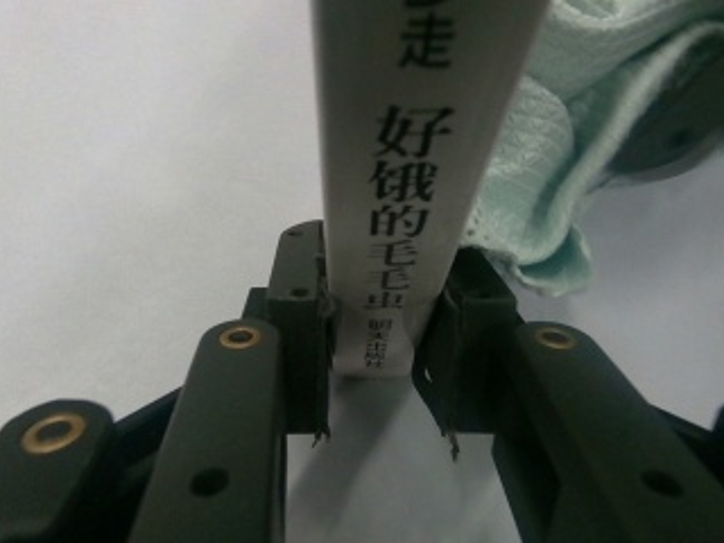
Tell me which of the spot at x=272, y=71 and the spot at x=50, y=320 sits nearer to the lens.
the spot at x=50, y=320

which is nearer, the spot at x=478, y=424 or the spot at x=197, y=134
the spot at x=478, y=424

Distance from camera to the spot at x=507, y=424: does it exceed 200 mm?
no

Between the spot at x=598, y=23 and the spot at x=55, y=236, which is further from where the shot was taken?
the spot at x=55, y=236

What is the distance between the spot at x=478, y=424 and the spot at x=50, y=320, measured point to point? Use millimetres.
96 mm

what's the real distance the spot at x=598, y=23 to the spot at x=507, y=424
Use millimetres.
68 mm

